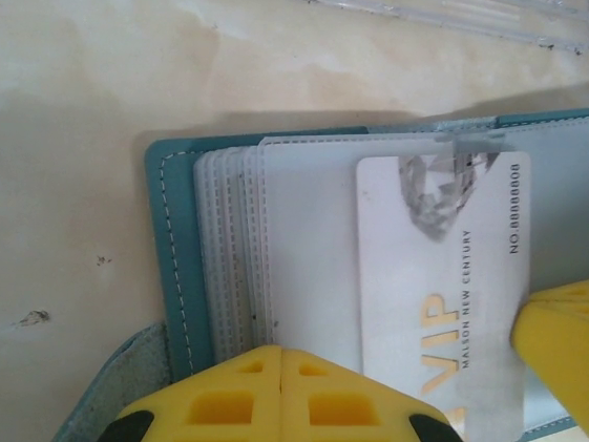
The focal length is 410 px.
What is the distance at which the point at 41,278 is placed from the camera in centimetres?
8.5

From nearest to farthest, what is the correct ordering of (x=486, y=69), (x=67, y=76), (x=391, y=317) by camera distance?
(x=67, y=76)
(x=391, y=317)
(x=486, y=69)

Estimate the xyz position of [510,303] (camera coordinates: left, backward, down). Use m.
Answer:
(-0.061, -0.119, 0.023)

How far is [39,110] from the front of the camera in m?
0.084

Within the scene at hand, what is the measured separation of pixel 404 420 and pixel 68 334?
70 millimetres

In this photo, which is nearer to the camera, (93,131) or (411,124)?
(93,131)

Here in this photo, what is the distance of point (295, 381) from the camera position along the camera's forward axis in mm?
74

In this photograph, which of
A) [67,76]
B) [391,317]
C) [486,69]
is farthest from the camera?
[486,69]

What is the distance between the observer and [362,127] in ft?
0.370

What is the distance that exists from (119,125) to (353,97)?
0.061 meters

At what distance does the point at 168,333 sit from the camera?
0.304ft

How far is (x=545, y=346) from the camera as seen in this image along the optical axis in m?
0.110

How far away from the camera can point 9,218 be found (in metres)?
0.082

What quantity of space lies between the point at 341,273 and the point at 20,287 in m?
0.071

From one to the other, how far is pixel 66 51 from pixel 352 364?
9.7 centimetres

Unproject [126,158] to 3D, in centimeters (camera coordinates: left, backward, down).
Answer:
(3.8, -9.1, -1.4)

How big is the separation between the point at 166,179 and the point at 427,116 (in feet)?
0.256

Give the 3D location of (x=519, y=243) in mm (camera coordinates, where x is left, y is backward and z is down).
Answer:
(-63, -117, 6)

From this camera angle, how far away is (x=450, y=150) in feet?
0.351

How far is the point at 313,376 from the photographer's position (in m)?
0.077

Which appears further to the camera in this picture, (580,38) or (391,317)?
(580,38)

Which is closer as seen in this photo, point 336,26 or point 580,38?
point 336,26

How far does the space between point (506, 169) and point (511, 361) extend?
56 millimetres
